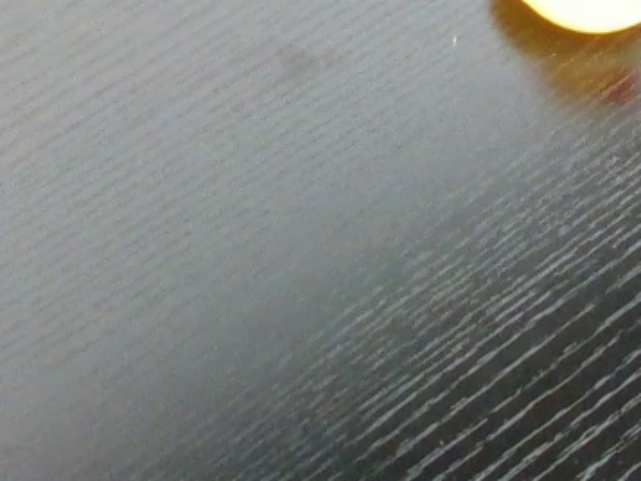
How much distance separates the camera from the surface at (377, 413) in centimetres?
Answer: The surface at (377, 413) sits about 24.5 centimeters away.
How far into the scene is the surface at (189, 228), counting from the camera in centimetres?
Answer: Roughly 26.9 centimeters from the viewpoint.
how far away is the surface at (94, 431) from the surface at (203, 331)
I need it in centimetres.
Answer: 3.4 centimeters
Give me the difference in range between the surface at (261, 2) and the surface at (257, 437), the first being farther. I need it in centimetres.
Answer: Roughly 5.2 centimeters.
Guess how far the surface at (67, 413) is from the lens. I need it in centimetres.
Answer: Estimated at 25.1 centimeters.
